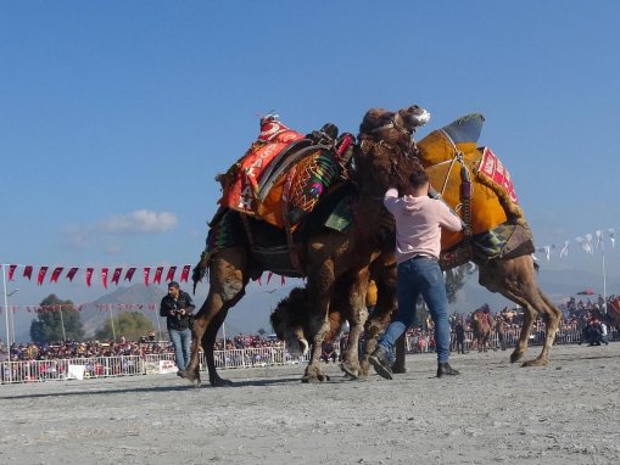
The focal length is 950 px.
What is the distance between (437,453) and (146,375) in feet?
68.9

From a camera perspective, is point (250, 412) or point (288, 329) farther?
point (288, 329)

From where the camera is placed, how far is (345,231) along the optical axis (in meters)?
9.68

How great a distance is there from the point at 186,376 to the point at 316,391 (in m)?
2.83

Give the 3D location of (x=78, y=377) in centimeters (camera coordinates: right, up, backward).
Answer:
(-692, -436, -2853)

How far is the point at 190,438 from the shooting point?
5228 mm

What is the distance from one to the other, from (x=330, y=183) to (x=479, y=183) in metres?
1.73

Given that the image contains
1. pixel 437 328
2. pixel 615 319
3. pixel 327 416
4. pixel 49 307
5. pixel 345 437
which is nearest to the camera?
pixel 345 437

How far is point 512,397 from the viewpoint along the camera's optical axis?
21.1 ft

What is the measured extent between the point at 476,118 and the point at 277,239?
281 cm

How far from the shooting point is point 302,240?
10150 millimetres

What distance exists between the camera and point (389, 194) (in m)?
8.95

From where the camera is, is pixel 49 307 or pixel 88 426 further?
pixel 49 307

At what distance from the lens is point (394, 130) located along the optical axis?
32.1ft

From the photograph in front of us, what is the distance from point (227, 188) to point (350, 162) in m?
1.41

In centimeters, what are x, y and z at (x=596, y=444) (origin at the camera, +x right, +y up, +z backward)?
(129, -95, -425)

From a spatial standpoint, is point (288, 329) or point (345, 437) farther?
point (288, 329)

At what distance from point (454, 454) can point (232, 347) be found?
1283 inches

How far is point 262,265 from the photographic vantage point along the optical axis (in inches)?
430

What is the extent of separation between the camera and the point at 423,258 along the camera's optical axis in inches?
342

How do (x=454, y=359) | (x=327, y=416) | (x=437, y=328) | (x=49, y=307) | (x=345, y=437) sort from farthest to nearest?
(x=49, y=307) > (x=454, y=359) > (x=437, y=328) > (x=327, y=416) > (x=345, y=437)

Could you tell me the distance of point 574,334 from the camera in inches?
1393

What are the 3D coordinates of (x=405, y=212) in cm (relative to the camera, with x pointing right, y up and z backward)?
(87, 18, -870)
